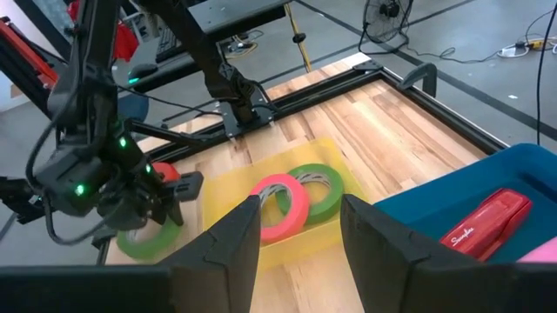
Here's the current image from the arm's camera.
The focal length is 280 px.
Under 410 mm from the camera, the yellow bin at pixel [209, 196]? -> no
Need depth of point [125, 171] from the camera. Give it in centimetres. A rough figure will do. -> ~40 cm
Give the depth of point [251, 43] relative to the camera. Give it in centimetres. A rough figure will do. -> ~382 cm
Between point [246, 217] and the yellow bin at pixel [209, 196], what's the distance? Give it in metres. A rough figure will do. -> ~0.46 m
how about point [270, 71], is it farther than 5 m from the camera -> no
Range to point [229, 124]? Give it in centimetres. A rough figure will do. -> ~74 cm
